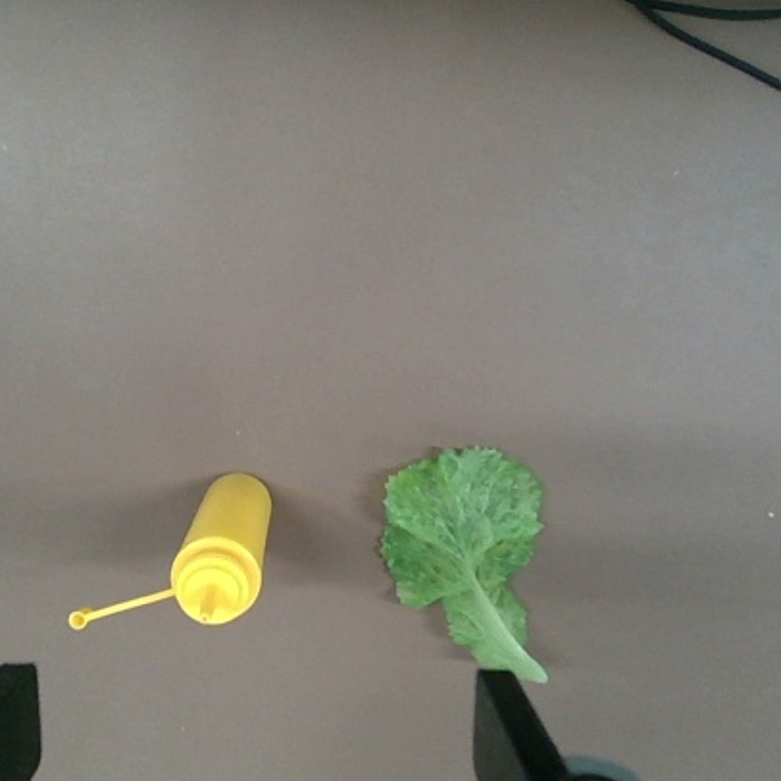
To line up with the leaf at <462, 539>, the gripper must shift right.
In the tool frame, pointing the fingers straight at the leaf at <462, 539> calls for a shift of 11.5 centimetres right and 6.4 centimetres down.
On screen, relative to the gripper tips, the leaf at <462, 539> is higher.
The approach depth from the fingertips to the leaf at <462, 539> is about 33.3 centimetres.
